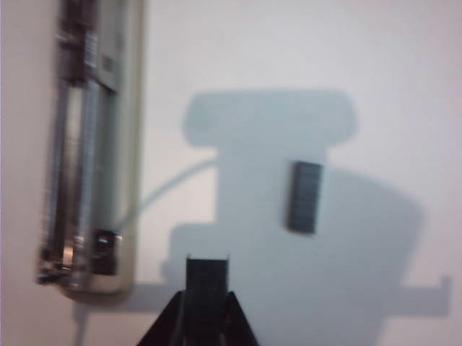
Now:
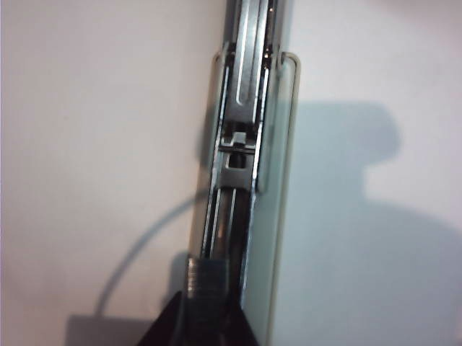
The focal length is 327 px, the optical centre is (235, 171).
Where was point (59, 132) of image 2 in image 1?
out of view
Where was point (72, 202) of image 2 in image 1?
out of view
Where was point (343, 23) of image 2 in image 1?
out of view
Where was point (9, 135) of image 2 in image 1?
out of view
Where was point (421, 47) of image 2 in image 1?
out of view
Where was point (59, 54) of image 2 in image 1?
out of view
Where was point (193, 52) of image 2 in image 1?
out of view
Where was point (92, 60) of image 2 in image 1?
out of view
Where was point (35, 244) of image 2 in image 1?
out of view
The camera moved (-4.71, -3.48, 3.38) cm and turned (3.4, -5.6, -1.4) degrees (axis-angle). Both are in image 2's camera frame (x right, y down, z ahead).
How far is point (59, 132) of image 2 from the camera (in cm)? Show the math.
Same point in image 1: out of view, so can't triangulate
Depth by eye: about 15.0 cm
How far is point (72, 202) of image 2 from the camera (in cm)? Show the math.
Same point in image 1: out of view, so can't triangulate
Depth by eye: about 14.7 cm
